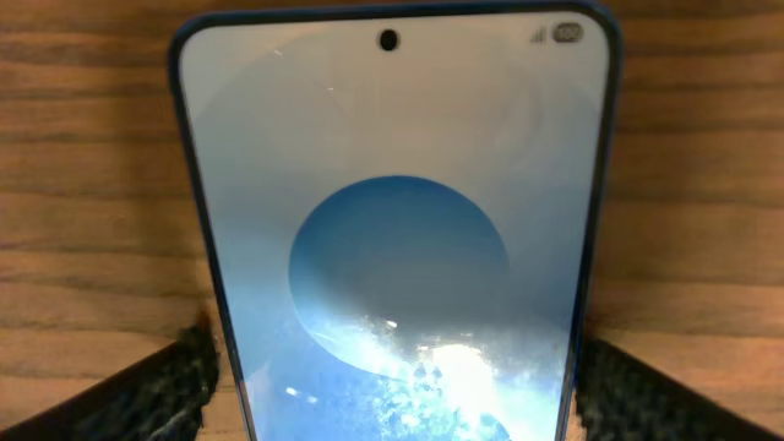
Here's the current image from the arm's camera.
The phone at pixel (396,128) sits 5.7 centimeters from the gripper's fingertips.
